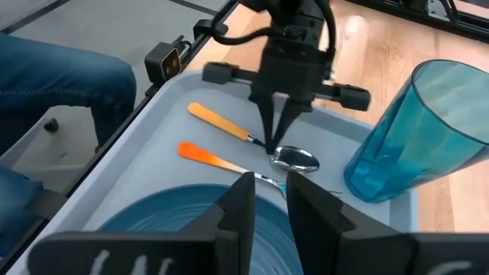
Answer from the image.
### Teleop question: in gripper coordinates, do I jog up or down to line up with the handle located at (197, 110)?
It's down in the gripper's frame.

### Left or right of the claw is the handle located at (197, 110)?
Should be left.

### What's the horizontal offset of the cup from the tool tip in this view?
I'd say 0.127 m right.

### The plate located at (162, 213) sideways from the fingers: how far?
0.097 m left to line up with the plate.

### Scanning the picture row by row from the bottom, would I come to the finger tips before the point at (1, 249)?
No.

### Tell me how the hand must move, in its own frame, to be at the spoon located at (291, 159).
Go 0.047 m right, 0.078 m down and 0.189 m forward.

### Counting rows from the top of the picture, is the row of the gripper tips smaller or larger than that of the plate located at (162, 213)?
The row number is smaller for the gripper tips.

